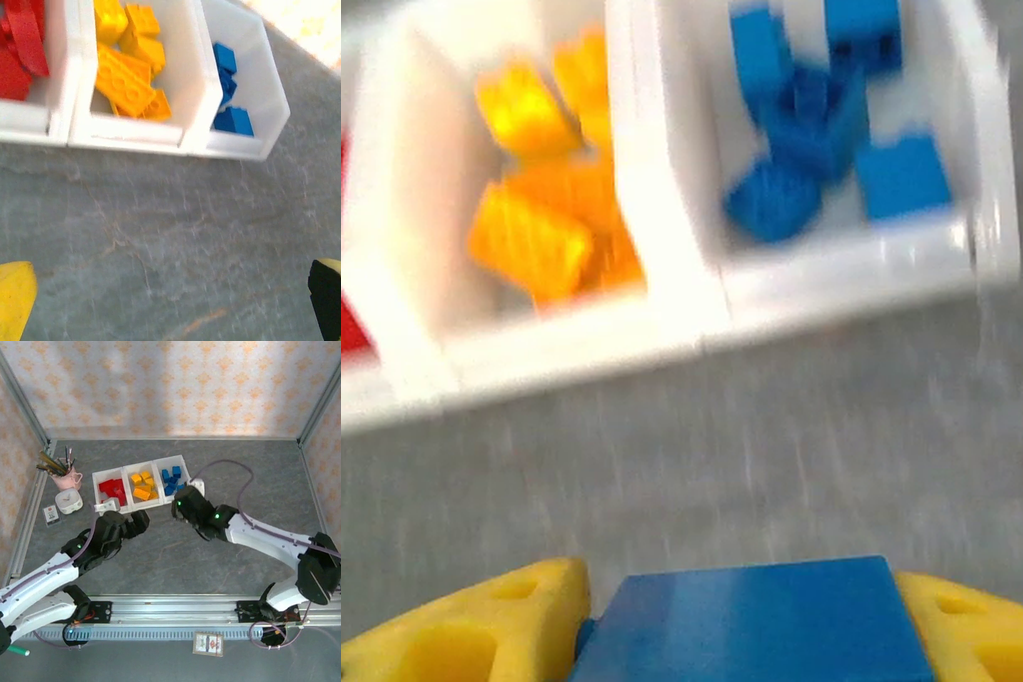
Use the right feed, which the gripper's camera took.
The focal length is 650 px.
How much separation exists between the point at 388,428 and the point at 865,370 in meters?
0.23

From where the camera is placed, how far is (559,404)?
0.30m

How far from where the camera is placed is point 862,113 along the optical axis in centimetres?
26.4

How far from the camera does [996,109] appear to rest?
0.20 metres

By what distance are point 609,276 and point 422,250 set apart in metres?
0.08

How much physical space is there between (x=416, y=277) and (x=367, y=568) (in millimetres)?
138

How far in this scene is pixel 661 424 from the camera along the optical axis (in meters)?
0.28

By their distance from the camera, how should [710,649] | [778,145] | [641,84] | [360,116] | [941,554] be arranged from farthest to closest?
[360,116] → [778,145] → [641,84] → [941,554] → [710,649]

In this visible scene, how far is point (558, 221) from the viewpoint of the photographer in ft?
0.93

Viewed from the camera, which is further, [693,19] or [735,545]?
[693,19]

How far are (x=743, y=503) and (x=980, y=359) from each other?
0.11 metres

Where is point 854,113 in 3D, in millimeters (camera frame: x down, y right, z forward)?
(-91, 69, 258)

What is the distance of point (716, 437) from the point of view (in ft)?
0.89

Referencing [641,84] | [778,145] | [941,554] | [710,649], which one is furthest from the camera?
[778,145]

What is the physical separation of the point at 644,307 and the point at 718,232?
5.1 centimetres

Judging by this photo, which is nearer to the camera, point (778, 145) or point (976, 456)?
point (976, 456)

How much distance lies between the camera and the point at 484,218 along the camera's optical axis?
0.31 m

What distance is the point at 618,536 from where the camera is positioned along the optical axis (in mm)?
270

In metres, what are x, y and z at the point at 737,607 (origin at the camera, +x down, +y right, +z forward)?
(0.032, 0.007, 0.077)

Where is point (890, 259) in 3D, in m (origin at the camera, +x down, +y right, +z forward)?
(-0.029, 0.075, 0.227)

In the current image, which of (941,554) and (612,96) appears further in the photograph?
(612,96)

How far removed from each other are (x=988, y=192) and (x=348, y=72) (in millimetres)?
306

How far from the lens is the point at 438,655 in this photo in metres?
0.07
